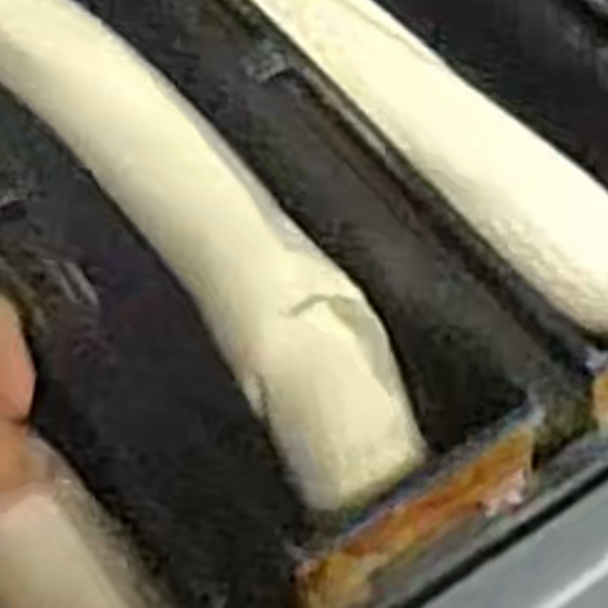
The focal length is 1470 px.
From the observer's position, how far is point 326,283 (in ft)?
1.674

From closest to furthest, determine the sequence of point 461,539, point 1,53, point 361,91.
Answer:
point 461,539, point 361,91, point 1,53

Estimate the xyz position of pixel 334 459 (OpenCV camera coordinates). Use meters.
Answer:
(0.010, 0.048, 0.464)

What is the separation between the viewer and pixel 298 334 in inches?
19.27

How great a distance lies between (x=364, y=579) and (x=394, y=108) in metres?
0.193

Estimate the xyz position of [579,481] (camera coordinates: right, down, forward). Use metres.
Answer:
(0.089, 0.057, 0.477)

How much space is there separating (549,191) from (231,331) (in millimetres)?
127

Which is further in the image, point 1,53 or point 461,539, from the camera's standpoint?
point 1,53

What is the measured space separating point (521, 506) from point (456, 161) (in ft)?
0.456

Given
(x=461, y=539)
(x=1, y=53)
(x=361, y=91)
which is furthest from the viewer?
(x=1, y=53)

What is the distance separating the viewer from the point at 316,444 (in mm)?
468

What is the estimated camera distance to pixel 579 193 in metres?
0.531

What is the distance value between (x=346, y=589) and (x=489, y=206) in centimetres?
15.5

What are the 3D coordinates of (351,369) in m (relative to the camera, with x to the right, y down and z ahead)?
(0.016, 0.021, 0.481)

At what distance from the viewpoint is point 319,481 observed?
1.523 feet

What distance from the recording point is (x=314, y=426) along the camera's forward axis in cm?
47.0

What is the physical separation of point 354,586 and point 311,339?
8.4 cm

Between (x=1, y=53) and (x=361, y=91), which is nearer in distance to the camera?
(x=361, y=91)

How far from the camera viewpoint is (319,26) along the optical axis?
58.5 cm

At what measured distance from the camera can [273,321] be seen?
49.5cm

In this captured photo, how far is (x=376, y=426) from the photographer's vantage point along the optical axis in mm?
469

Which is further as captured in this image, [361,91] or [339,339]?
[361,91]
